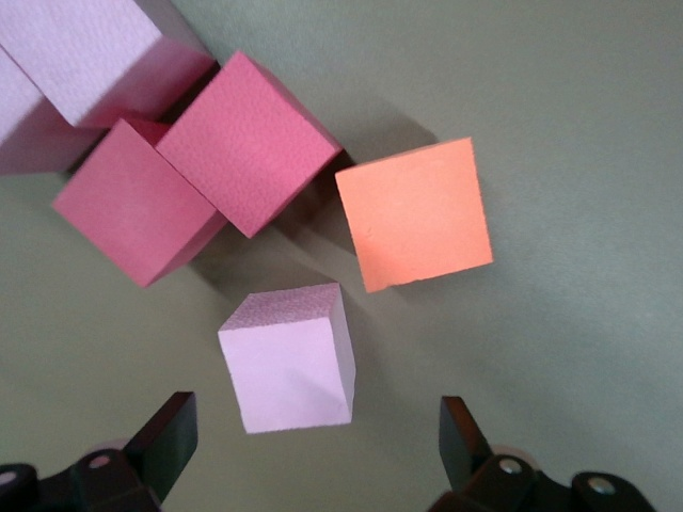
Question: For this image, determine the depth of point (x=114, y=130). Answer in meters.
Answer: It's roughly 0.19 m from the lens.

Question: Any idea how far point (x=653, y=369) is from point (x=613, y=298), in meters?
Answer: About 0.06 m apart.

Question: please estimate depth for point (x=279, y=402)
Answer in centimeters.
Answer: I'd estimate 22 cm.

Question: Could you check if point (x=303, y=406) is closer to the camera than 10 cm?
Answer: No

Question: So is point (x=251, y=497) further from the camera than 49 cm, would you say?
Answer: No

